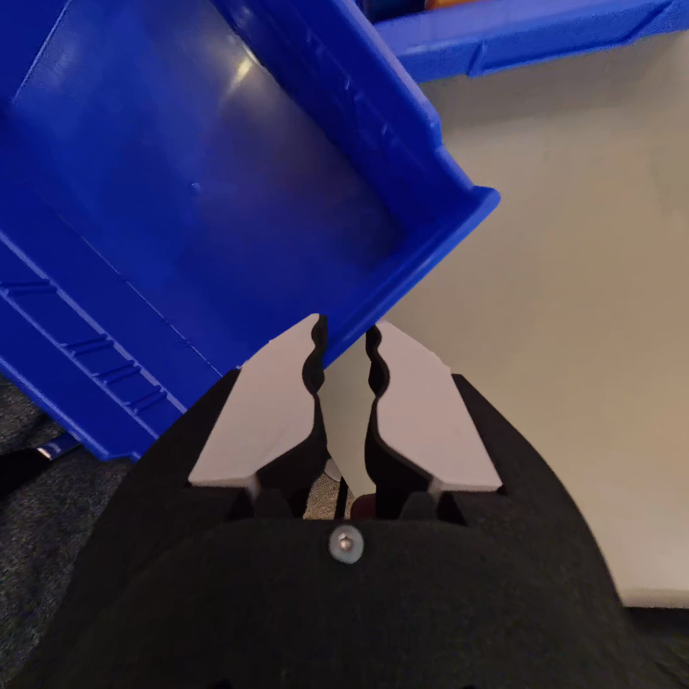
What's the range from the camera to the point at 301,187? ~18.6 cm.
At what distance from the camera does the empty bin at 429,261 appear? ~11.3 cm.
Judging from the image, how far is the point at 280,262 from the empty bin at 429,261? ~12.0 cm.
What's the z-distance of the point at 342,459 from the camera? ~25.1 cm.
